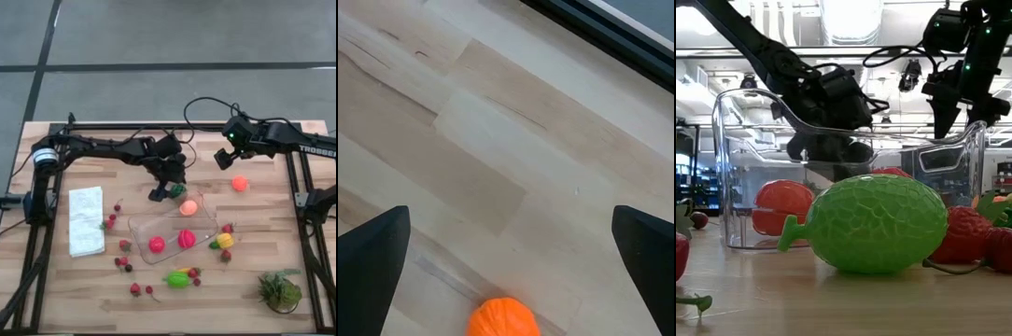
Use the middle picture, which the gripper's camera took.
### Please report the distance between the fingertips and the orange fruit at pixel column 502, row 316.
5 in.

